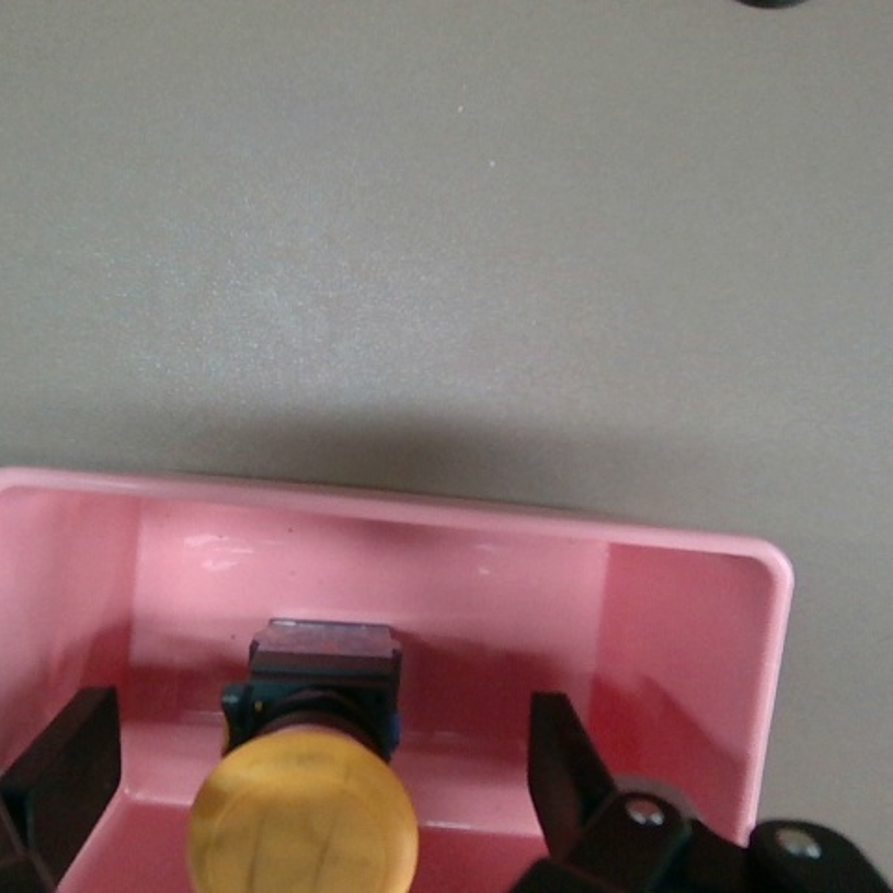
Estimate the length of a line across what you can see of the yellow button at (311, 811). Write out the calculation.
True size: about 3.7 cm
Edge pixels: (192, 811), (413, 811)
Size in the image = 413 - 192 = 221 px
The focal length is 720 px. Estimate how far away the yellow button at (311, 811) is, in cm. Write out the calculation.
Distance from the camera = focal length * true size / size in the image = 720 * 3.7 / 221 = 12.1 cm
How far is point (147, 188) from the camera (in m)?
0.186
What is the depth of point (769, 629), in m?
0.130
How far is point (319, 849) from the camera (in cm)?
11.6
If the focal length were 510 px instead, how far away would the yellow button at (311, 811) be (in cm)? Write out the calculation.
Distance from the camera = focal length * true size / size in the image = 510 * 3.7 / 221 = 8.5 cm
